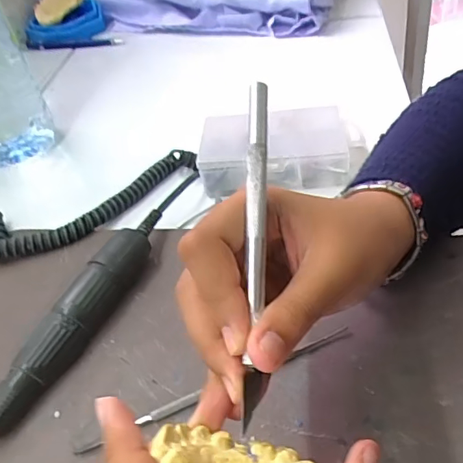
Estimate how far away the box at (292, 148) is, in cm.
39.8
